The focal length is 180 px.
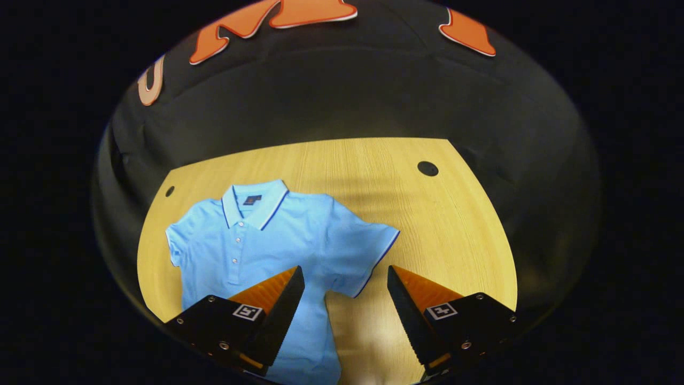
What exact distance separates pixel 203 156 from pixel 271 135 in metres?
0.291

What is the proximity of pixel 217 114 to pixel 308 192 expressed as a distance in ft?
1.114

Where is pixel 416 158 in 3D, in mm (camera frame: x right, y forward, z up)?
(183, 389, 112)

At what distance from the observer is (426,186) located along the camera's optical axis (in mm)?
330

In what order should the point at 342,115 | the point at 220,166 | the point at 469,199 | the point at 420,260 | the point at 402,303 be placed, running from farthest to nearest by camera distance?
the point at 220,166 → the point at 342,115 → the point at 469,199 → the point at 420,260 → the point at 402,303

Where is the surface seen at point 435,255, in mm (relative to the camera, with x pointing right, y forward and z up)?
(149, 235, -107)

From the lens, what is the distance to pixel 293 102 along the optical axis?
0.312 m

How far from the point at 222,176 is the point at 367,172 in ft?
1.283

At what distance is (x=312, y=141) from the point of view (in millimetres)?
442

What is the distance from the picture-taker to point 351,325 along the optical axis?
0.174 m

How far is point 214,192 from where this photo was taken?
35.2 centimetres

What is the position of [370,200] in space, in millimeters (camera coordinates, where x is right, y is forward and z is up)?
(51, 316, -5)

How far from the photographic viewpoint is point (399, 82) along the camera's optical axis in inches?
10.23

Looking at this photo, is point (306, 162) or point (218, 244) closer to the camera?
point (218, 244)

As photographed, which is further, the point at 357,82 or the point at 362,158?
the point at 362,158

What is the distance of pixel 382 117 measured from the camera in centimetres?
36.7

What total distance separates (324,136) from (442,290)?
1.453ft

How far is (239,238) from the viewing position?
26.6 cm

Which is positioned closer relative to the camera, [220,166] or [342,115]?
[342,115]

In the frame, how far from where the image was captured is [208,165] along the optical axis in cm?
43.4

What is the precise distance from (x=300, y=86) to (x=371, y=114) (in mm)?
180

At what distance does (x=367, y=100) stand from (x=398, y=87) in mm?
78

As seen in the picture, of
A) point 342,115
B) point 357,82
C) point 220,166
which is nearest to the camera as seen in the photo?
point 357,82
